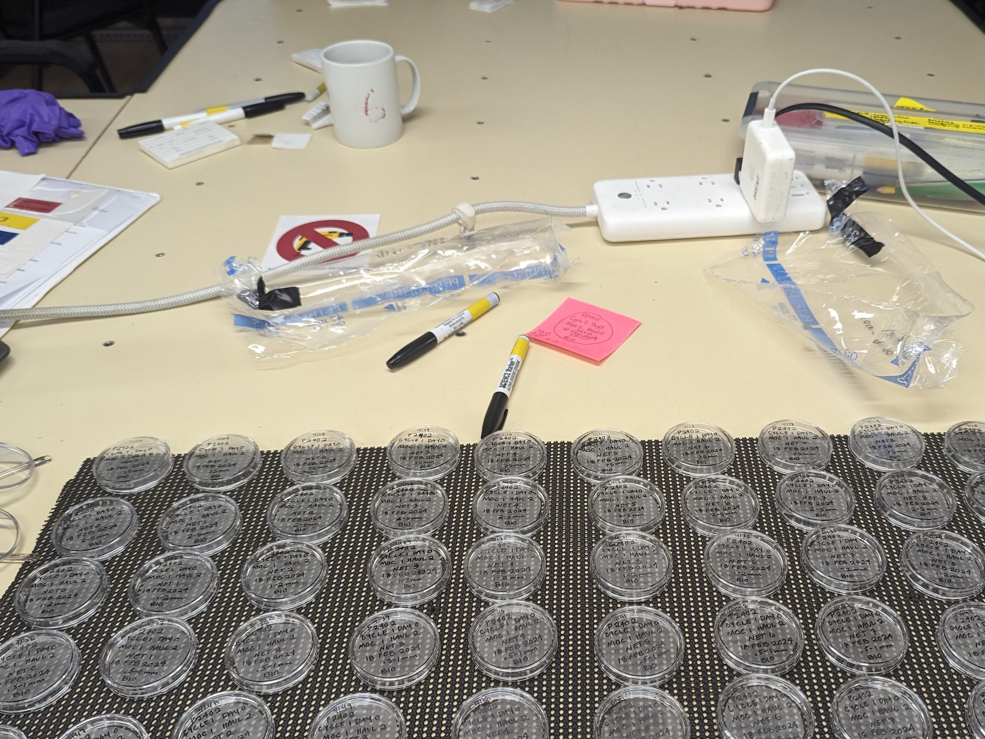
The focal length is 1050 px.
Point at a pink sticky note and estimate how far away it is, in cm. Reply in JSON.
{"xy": [585, 329], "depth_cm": 84.5}
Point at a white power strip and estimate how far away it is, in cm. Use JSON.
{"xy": [695, 207], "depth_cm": 93.6}
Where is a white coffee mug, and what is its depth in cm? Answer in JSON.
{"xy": [366, 92], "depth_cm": 104.1}
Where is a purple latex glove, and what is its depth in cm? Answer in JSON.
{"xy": [21, 122], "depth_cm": 106.2}
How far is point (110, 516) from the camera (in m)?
0.708
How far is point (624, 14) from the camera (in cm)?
137.5
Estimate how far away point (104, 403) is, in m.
0.790
